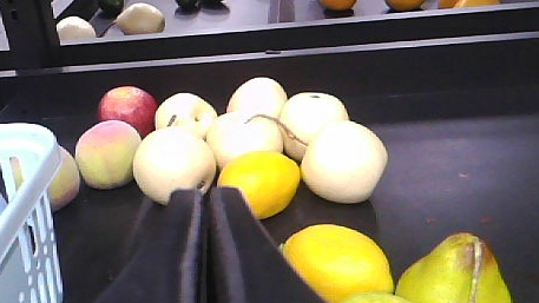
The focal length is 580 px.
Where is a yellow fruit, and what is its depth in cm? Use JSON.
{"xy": [268, 177], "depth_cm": 55.5}
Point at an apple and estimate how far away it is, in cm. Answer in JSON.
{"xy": [173, 159], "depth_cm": 58.0}
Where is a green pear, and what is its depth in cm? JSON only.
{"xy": [459, 274], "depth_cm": 38.3}
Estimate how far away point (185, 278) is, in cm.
8.2
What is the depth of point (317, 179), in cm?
56.6
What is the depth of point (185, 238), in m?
0.093
